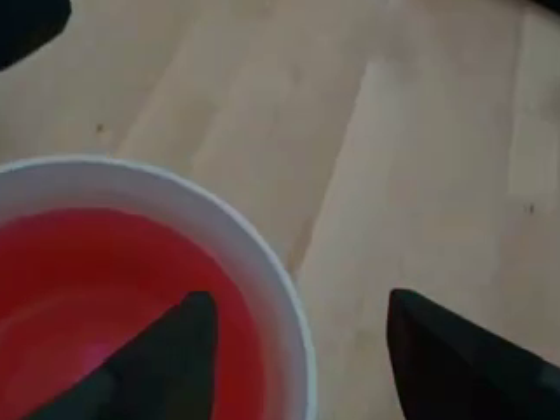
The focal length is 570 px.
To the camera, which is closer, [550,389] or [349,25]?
[550,389]

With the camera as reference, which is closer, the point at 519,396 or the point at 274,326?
the point at 519,396

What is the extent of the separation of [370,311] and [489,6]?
0.357 meters

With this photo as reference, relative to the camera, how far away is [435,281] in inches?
14.45

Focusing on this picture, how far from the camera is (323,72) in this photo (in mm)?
431

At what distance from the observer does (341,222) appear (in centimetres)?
36.7

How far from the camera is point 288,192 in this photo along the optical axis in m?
0.365

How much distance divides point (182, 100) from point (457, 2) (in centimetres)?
30.4

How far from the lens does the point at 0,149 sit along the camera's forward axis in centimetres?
31.7

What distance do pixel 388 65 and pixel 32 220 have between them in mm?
333

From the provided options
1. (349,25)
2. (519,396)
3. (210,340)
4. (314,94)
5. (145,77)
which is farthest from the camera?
(349,25)

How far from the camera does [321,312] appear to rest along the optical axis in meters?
0.330

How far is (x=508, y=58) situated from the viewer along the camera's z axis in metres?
0.515

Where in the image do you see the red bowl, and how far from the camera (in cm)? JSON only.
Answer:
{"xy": [25, 338], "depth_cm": 21.6}

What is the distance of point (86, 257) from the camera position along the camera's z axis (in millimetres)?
217

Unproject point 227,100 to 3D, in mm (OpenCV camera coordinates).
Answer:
(-36, -75, 388)

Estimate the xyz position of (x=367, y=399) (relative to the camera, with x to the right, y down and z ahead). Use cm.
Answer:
(4.8, 10.5, 31.3)
